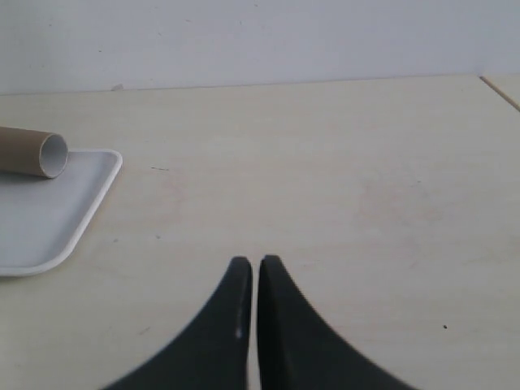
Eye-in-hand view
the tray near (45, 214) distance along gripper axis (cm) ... 27.5
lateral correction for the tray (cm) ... 21.4 to the left
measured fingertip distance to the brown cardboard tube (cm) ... 41.1
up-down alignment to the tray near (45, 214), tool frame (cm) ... 10.7 down
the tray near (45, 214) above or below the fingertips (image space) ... above
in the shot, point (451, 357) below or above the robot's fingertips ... below
